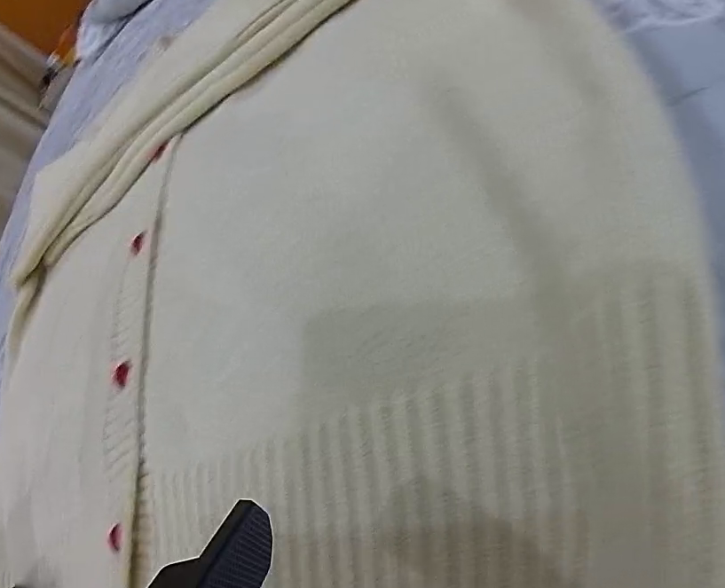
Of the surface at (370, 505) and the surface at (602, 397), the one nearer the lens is the surface at (602, 397).
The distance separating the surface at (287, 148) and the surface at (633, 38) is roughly 0.15 meters.
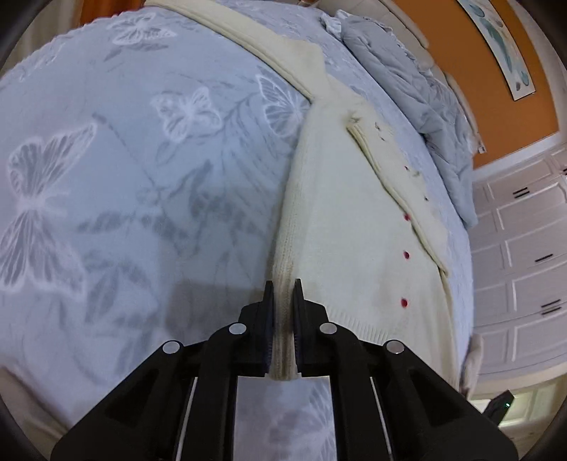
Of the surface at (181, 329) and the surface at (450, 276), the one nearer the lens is the surface at (181, 329).
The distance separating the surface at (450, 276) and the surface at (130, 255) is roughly 0.76 meters.
